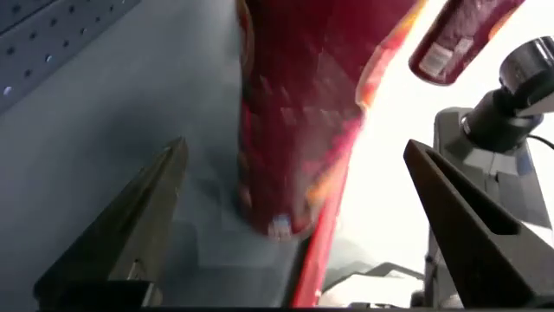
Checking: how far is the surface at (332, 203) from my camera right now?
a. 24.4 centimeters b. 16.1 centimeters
a. 24.4 centimeters
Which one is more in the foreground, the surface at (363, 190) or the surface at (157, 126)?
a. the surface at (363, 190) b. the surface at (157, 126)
b. the surface at (157, 126)
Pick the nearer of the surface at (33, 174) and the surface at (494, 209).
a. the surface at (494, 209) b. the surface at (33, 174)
a. the surface at (494, 209)
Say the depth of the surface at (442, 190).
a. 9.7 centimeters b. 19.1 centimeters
a. 9.7 centimeters
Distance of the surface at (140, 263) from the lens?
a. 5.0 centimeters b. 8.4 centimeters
b. 8.4 centimeters
